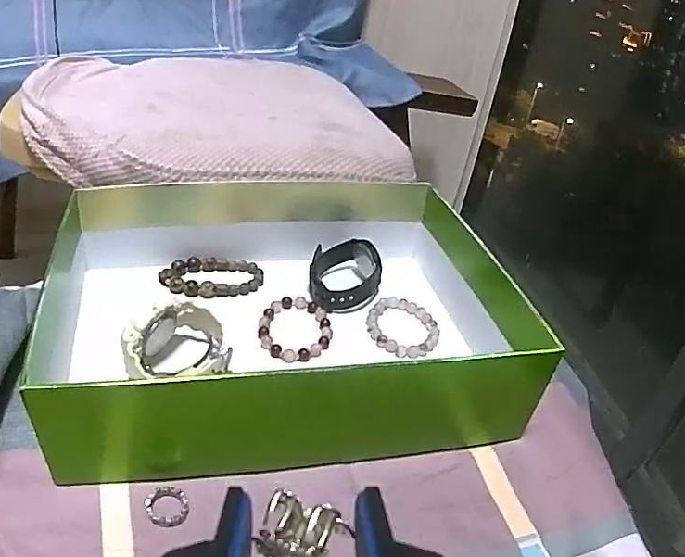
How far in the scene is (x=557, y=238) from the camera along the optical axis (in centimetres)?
112.3

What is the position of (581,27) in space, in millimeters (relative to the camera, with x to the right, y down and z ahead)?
(488, -524, 1012)

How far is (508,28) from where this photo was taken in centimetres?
116.1

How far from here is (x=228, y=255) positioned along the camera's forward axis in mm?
434

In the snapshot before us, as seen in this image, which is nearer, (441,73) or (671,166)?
(671,166)

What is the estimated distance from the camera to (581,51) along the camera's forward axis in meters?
1.025

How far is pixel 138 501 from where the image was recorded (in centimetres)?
25.6

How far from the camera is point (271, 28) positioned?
0.982m

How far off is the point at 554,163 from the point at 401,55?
388mm

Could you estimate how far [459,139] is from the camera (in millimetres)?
1305

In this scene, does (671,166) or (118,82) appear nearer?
(118,82)

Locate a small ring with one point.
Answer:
[169, 506]

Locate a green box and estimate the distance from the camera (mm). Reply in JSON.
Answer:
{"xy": [282, 424], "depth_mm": 266}

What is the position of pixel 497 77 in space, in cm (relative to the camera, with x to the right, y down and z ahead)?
(35.7, -46.9, 122.8)

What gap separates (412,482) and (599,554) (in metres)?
0.116

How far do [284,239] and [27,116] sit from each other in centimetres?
26.7

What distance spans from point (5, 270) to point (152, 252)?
2.706 ft

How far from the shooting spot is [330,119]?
55.4 centimetres

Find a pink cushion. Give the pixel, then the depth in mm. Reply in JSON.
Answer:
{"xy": [206, 127], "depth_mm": 479}

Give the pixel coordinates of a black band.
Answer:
[347,273]

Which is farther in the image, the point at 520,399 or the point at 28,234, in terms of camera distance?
the point at 28,234
